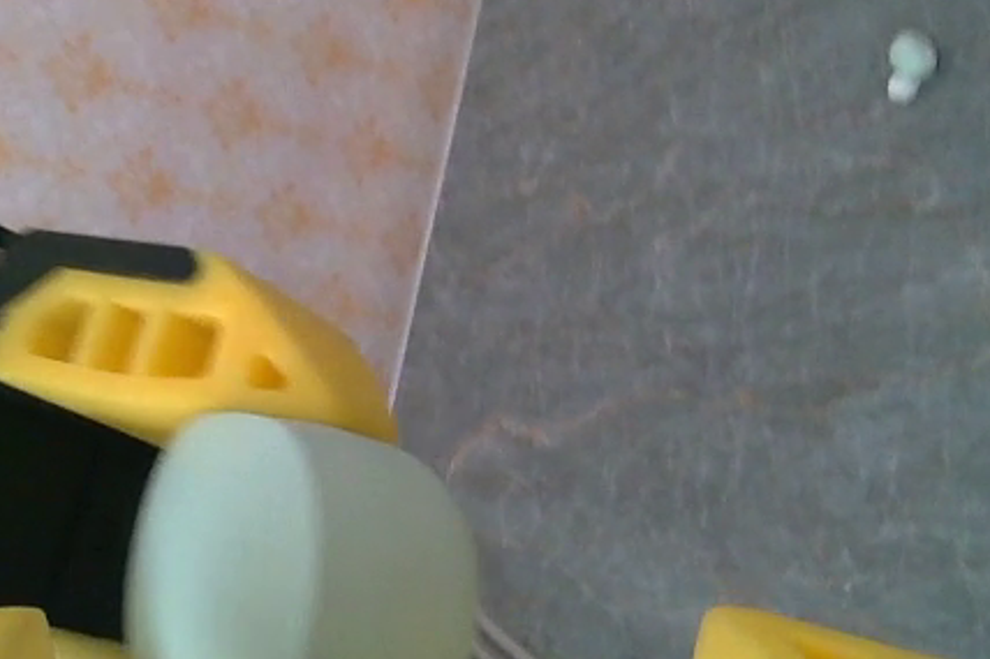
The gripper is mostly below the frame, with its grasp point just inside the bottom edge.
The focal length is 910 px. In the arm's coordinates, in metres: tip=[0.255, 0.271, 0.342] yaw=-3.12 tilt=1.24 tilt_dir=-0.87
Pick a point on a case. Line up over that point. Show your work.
Case: at (292, 595)
Where the gripper would land: (373, 649)
Offset right in the image ~ 0.002 m
Offset up in the image ~ 0.005 m
Image right, in the arm's axes = (cos(yaw), sin(yaw)) = (cos(-3.12), sin(-3.12)) = (-1.000, -0.022)
Image up, in the arm's axes = (-sin(yaw), cos(yaw)) = (0.022, -1.000)
Move = offset right * image right + offset up * image up = 0.002 * (-1.000, -0.022) + 0.005 * (0.022, -1.000) = (-0.002, -0.005) m
Target = tip + move = (0.255, 0.271) + (-0.002, -0.005) = (0.253, 0.266) m
Distance to move = sqrt((-0.002)**2 + (-0.005)**2) = 0.005 m
Lined up already (within 0.02 m)? 0.005 < 0.02, so yes
